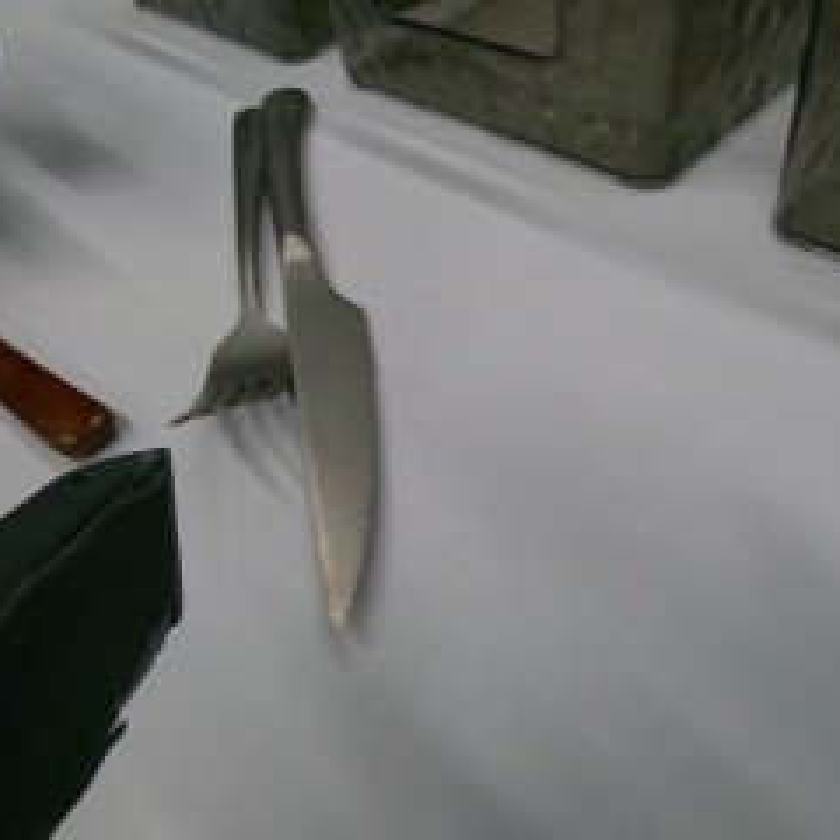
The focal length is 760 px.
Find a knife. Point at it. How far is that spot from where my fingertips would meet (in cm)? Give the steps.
Where the fingertips would meet: at (514, 464), depth ≈ 11.2 cm
Knife: at (323, 316), depth ≈ 20.5 cm
Ahead = object depth - fingertip depth = 20.5 - 11.2 = 9.3 cm
Right of the fingertips ≈ -4.4 cm
Down from the fingertips ≈ -3.4 cm
Distance = √(ahead² + right² + down²) = √(9.3² + (-4.4)² + (-3.4)²) = 10.8 cm
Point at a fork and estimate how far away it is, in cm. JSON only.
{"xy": [250, 358], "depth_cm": 19.9}
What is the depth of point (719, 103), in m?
0.228
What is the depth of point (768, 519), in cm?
15.0
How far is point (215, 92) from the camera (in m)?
0.315
